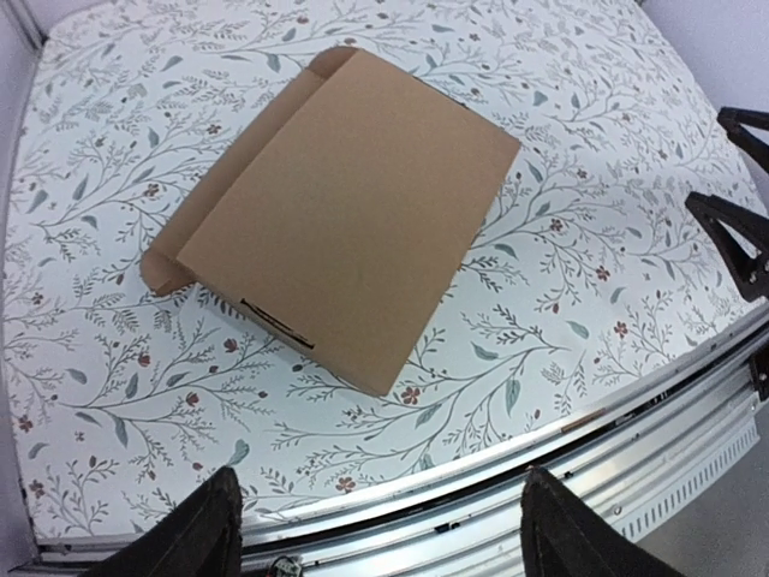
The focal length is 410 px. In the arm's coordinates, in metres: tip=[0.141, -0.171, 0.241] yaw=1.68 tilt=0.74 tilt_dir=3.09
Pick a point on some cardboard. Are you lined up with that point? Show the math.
Cardboard: pixel (332, 225)
Spot straight below the gripper: (338, 430)
Gap right in the image ≈ -0.012 m
Gap up in the image ≈ 0.150 m
Image right, in the arm's axes = (cos(yaw), sin(yaw)) = (cos(1.68), sin(1.68)) = (-0.109, 0.994)
Image up, in the arm's axes = (-sin(yaw), cos(yaw)) = (-0.994, -0.109)
Move = gap right × image right + gap up × image up = -0.012 × (-0.109, 0.994) + 0.150 × (-0.994, -0.109) = (-0.148, -0.028) m
Goal = tip + move = (0.141, -0.171) + (-0.148, -0.028) = (-0.007, -0.199) m
Length of the move = √((-0.148)² + (-0.028)²) = 0.151 m
Lined up (within 0.02 m)? 0.151 ≥ 0.02, so no
